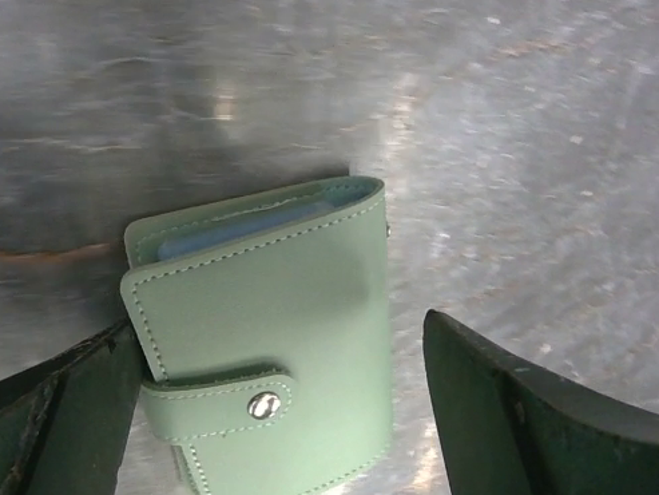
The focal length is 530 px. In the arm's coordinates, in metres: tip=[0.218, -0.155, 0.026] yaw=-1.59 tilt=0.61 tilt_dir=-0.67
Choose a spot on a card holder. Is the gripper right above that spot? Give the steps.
Card holder: at (266, 340)
Where the gripper would land: (281, 330)
Gap right in the picture ≈ -0.006 m
Gap up in the picture ≈ 0.002 m
Picture right, in the arm's axes = (cos(yaw), sin(yaw)) = (cos(-1.59), sin(-1.59)) = (-0.019, -1.000)
Picture up, in the arm's axes = (-sin(yaw), cos(yaw)) = (1.000, -0.019)
Move = gap right * picture right + gap up * picture up = -0.006 * (-0.019, -1.000) + 0.002 * (1.000, -0.019) = (0.002, 0.006) m
Goal = tip + move = (0.218, -0.155) + (0.002, 0.006) = (0.220, -0.149) m
Length of the move = sqrt(0.002^2 + 0.006^2) = 0.006 m
Lined up (within 0.02 m)? 0.006 < 0.02, so yes
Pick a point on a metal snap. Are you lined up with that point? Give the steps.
Metal snap: at (264, 403)
Where the gripper would land: (281, 330)
Gap right in the picture ≈ -0.008 m
Gap up in the picture ≈ -0.018 m
Picture right, in the arm's axes = (cos(yaw), sin(yaw)) = (cos(-1.59), sin(-1.59)) = (-0.019, -1.000)
Picture up, in the arm's axes = (-sin(yaw), cos(yaw)) = (1.000, -0.019)
Move = gap right * picture right + gap up * picture up = -0.008 * (-0.019, -1.000) + (-0.018) * (1.000, -0.019) = (-0.018, 0.008) m
Goal = tip + move = (0.218, -0.155) + (-0.018, 0.008) = (0.200, -0.147) m
Length of the move = sqrt((-0.018)^2 + 0.008^2) = 0.01970 m
Lined up (within 0.02 m)? 0.01970 < 0.02, so yes
